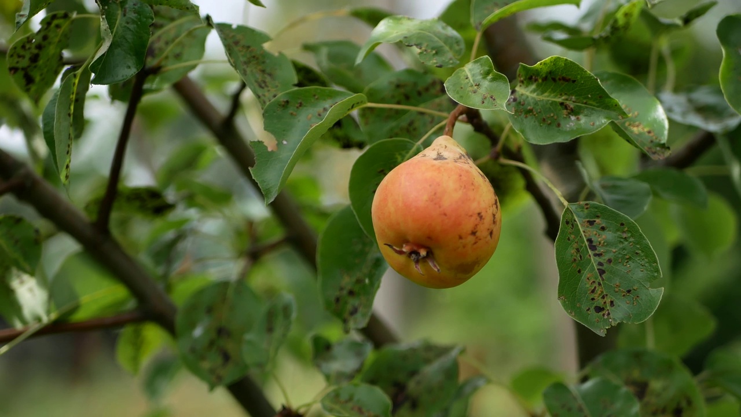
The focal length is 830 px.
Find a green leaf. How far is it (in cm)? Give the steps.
Position in the image: (605, 268)
Edge pixels: (579, 202), (625, 321)
Apparent size = √((625 - 579)² + (321 - 202)²) = 128 px
Actual size ≈ 6.0 cm
Distance from the camera = focal length · actual size / apparent size = 830 · 6.0 / 128 = 38.9 cm
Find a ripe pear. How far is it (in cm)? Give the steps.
Position in the image: (436, 216)
Edge pixels: (436, 287), (438, 137)
Apparent size = √((438 - 436)² + (287 - 137)²) = 150 px
Actual size ≈ 6.7 cm
Distance from the camera = focal length · actual size / apparent size = 830 · 6.7 / 150 = 37.1 cm
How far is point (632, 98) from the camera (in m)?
0.436
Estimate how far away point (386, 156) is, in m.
0.426
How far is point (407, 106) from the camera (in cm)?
46.4
